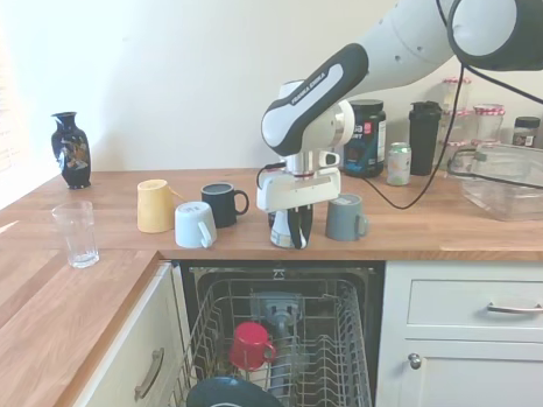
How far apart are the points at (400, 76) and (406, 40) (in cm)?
5.6
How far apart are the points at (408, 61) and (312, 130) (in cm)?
20.6
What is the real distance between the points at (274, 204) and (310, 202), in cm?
9.3
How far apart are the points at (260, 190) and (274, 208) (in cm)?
4.6
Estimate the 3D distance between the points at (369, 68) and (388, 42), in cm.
4.1
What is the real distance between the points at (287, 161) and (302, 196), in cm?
8.6
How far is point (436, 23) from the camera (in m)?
0.587
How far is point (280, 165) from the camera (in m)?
0.954
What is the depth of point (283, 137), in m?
0.799
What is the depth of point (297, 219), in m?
0.997
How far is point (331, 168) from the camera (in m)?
0.988
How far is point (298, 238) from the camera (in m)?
1.010
